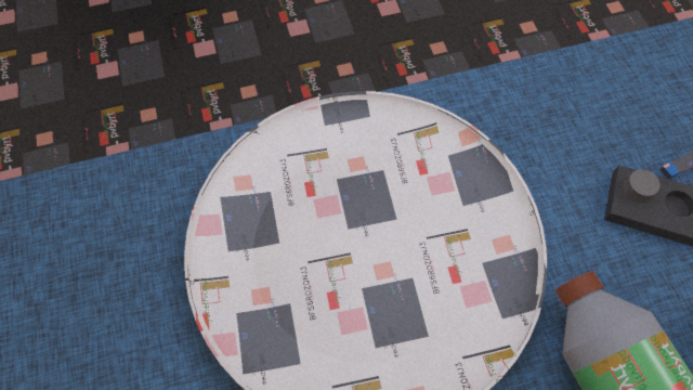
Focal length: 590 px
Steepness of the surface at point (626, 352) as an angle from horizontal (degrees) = 17
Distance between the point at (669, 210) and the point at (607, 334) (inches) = 6
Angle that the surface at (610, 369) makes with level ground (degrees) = 42
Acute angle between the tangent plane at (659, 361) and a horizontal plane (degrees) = 11
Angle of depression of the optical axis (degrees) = 65
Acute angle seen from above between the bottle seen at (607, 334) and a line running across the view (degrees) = 67
